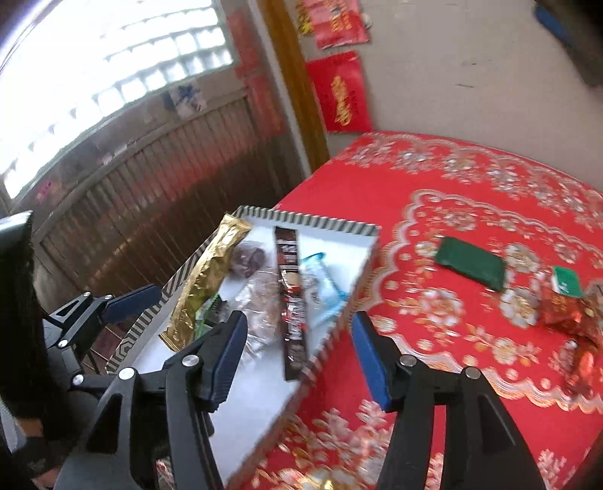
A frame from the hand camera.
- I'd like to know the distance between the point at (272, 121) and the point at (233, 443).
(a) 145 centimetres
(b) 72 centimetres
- b
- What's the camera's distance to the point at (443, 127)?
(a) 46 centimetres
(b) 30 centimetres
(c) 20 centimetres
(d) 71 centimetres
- a
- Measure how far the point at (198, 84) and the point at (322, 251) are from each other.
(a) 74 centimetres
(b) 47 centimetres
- b
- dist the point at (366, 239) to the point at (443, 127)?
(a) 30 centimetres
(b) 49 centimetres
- b
